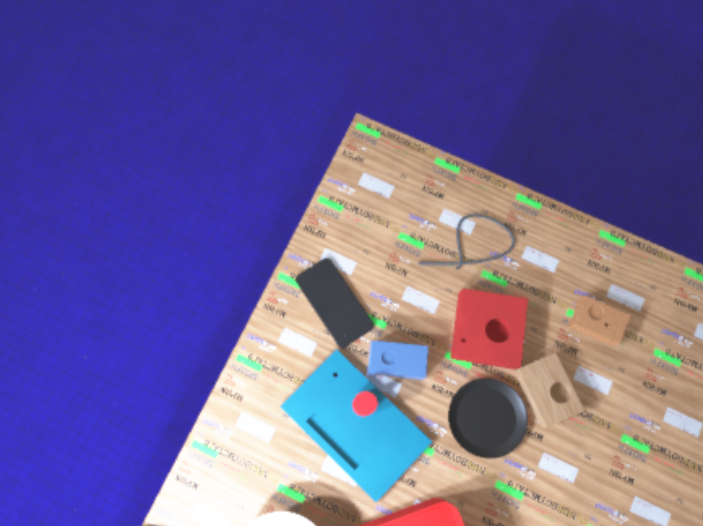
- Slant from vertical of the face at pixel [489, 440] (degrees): 88
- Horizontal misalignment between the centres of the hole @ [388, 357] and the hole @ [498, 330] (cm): 18.9
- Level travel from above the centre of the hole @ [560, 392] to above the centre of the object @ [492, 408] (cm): 12.6
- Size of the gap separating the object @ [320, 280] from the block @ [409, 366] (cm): 1.8
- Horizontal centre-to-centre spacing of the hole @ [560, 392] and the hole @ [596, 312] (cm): 15.2
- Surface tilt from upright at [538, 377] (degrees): 90
